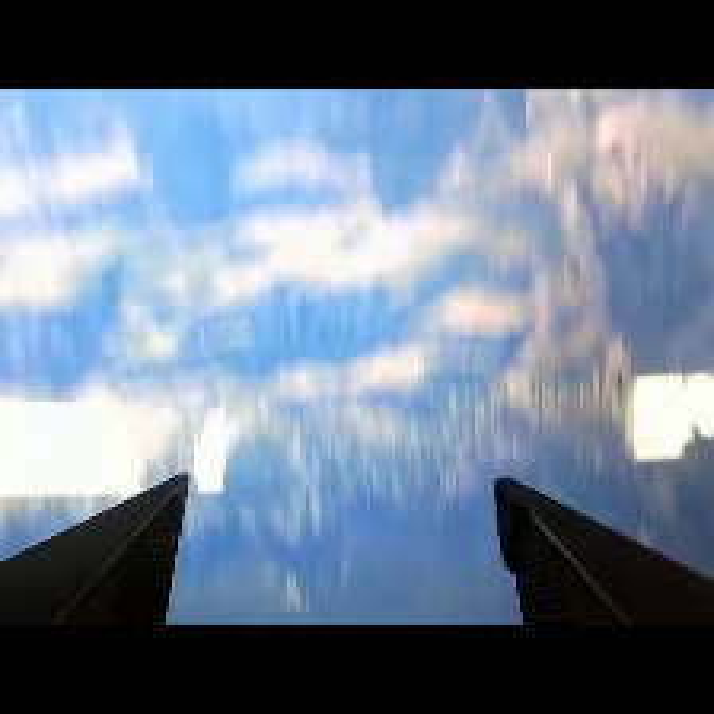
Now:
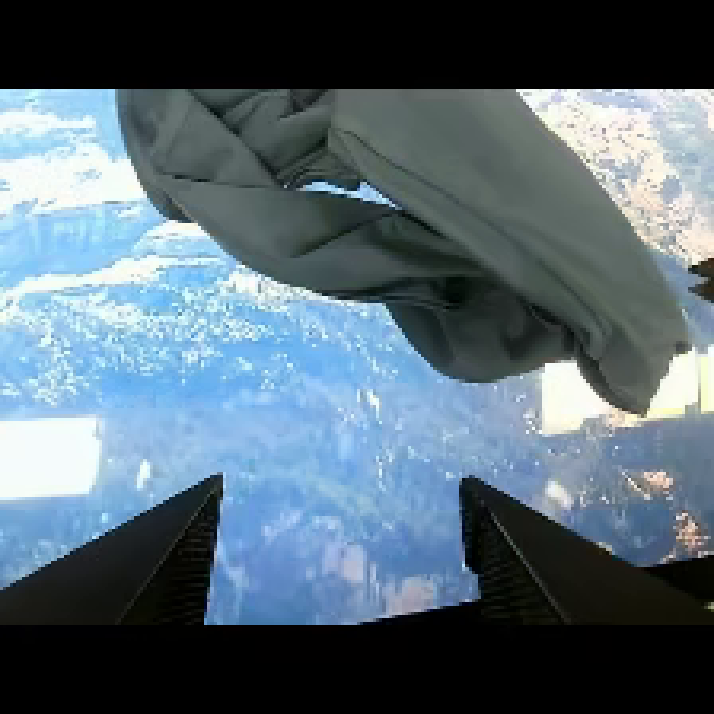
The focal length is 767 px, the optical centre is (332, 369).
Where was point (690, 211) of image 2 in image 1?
out of view
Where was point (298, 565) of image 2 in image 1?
out of view
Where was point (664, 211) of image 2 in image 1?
out of view
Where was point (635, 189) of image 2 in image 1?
out of view
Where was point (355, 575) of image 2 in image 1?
out of view
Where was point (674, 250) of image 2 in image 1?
out of view
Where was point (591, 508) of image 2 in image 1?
out of view
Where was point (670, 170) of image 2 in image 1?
out of view
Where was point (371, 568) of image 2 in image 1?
out of view
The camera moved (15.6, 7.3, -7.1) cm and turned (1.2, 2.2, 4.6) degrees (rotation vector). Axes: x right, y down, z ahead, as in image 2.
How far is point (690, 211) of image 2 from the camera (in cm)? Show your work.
In image 1: out of view, so can't triangulate
Estimated depth ≈ 56.1 cm
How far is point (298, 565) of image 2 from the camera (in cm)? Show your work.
In image 1: out of view, so can't triangulate
Estimated depth ≈ 50.6 cm
